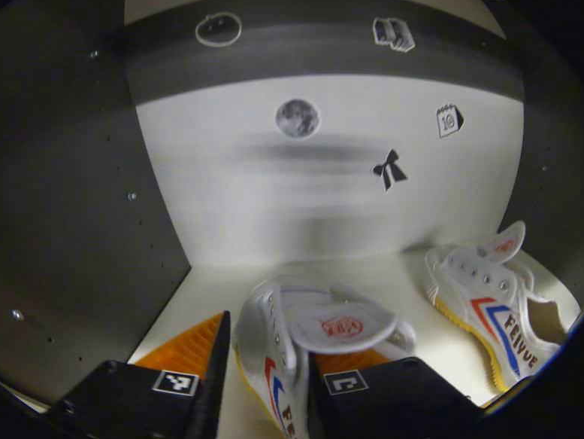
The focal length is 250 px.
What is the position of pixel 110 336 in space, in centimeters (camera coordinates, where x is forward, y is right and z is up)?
(13.0, -14.1, -11.1)

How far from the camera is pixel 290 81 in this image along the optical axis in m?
0.168

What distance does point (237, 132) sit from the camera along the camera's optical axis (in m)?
0.193

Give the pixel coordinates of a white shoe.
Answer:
[279,358]

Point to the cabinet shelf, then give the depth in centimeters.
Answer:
[433, 342], 15.7 centimeters

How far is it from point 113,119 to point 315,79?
18.2 centimetres

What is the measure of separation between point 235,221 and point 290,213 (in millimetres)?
60

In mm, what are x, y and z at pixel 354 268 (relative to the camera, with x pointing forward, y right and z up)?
(283, 77, -68)

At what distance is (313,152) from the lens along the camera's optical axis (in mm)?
209

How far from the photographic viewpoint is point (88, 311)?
4.51 inches

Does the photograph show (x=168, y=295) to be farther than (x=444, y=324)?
Yes

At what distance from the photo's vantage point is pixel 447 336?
15.8 cm

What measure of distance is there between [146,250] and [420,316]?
0.923ft

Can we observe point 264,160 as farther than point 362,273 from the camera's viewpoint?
No

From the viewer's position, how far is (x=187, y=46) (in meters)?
0.138

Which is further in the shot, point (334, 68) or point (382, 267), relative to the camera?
point (382, 267)

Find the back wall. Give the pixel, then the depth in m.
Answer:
[313,184], 0.230 m

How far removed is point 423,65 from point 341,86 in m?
0.092

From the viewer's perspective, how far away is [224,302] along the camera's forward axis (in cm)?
23.8

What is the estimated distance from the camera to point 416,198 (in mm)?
246
